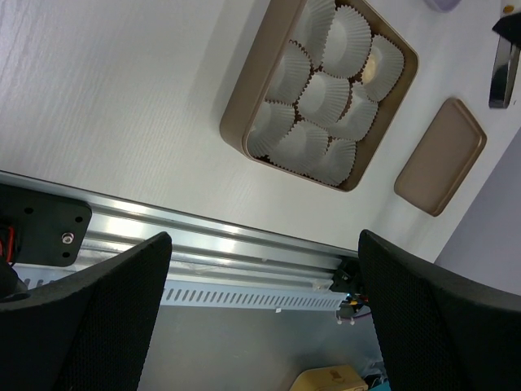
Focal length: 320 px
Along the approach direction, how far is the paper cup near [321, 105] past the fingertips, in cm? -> about 25 centimeters
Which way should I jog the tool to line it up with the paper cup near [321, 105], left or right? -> right
